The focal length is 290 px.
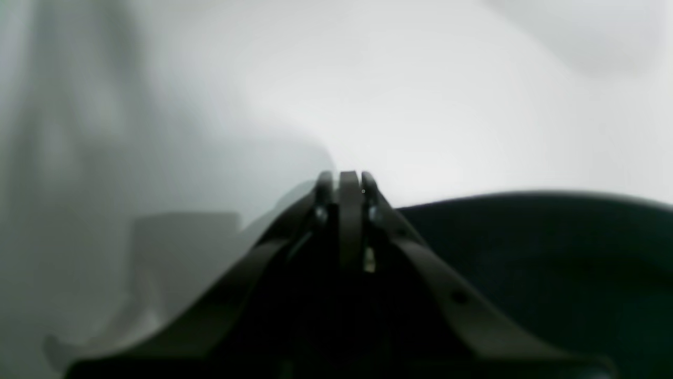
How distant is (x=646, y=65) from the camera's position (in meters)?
0.13

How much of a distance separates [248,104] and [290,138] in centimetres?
2.7

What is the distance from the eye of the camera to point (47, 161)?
13.4cm

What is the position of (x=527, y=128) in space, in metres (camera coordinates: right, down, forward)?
(0.082, -0.029, 0.127)

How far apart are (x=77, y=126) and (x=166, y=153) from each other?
0.158 feet

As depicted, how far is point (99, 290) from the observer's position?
4.95 inches

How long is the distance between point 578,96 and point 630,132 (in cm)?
2.7

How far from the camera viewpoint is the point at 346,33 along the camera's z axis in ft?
0.46

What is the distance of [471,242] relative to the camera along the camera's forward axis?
0.386 feet

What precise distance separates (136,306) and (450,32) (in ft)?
0.62

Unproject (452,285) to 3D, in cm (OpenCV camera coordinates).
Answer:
(2.5, 2.1, 6.5)

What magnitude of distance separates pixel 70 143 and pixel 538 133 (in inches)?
8.58

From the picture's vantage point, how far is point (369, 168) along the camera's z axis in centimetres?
12.7

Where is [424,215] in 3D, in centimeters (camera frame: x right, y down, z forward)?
(3.5, 0.9, 12.1)

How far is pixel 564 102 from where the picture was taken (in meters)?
0.13

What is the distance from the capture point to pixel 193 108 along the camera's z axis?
0.445ft

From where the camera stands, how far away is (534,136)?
0.13 meters

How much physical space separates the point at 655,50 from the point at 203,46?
0.701 ft
